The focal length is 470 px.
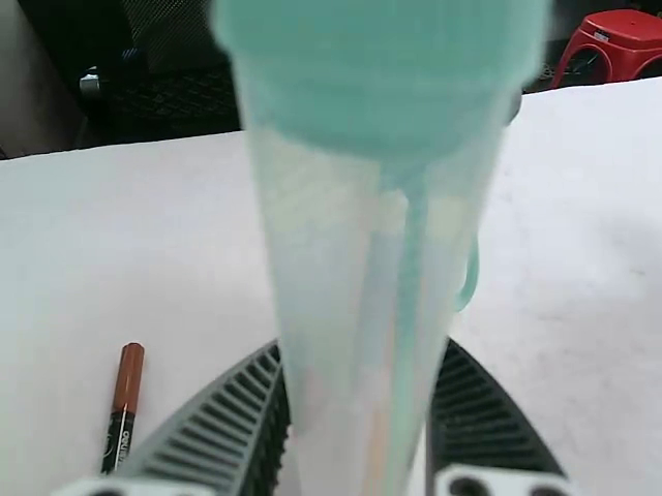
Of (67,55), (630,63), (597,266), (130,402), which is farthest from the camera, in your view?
(630,63)

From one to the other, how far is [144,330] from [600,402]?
9.46 inches

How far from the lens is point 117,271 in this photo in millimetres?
293

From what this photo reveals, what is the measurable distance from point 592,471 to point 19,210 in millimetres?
384

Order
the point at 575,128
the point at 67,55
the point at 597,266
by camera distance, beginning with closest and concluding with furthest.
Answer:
the point at 597,266, the point at 575,128, the point at 67,55

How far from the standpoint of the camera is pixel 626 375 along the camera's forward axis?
0.791 feet

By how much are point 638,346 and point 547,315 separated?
0.048 metres

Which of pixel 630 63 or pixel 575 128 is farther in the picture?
pixel 630 63

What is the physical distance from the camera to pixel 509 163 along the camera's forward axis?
0.381 meters

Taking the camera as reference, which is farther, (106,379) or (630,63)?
(630,63)

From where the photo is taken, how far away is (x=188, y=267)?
0.968 ft

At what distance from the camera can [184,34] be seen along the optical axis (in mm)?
658

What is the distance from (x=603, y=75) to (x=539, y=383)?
1.730 meters

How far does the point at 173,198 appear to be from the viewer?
0.343m

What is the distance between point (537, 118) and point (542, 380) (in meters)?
0.286

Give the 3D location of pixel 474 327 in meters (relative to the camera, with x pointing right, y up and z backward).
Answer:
(0.080, -0.044, -0.262)

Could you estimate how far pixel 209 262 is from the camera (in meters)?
0.298

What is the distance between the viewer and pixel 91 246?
0.309m

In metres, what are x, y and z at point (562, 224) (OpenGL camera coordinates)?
(0.162, 0.017, -0.328)

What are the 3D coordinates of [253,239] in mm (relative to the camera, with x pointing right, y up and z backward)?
(-52, 7, -314)

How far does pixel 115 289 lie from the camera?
0.926 feet

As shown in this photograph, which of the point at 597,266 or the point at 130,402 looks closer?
the point at 130,402

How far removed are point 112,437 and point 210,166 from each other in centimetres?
22.0
